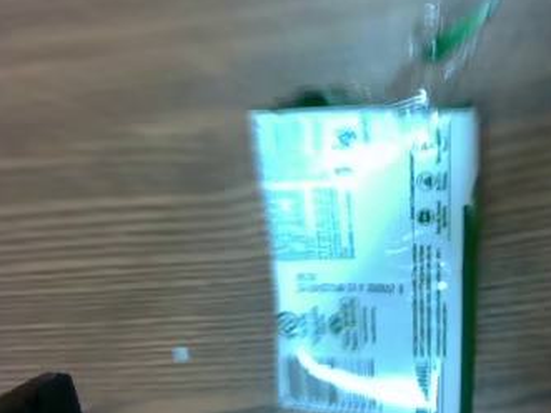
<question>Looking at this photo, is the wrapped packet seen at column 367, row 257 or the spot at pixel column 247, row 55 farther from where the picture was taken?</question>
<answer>spot at pixel column 247, row 55</answer>
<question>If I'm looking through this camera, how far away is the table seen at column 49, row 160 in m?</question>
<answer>0.197</answer>
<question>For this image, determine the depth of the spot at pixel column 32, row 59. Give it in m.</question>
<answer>0.192</answer>
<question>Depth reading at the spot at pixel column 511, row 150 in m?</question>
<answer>0.154</answer>
